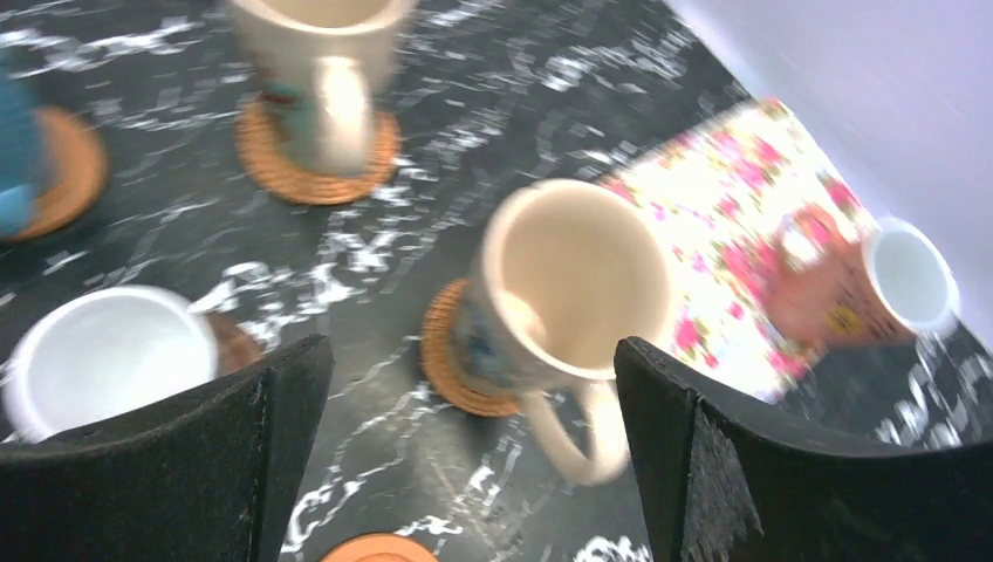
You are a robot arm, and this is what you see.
### If you kept only the pixel columns with index below width / 2, would the cup at pixel column 319, row 46 still be visible?
a: no
b: yes
b

### Laying a cloth over one half of the frame, left or right, which half leaves the part of the floral tray at pixel column 742, row 169 uncovered?
a: right
b: left
b

### Which way must the camera pan, left or right, for the woven coaster at pixel column 312, row 187 to arrive at the middle of the frame?
a: right
b: left
b

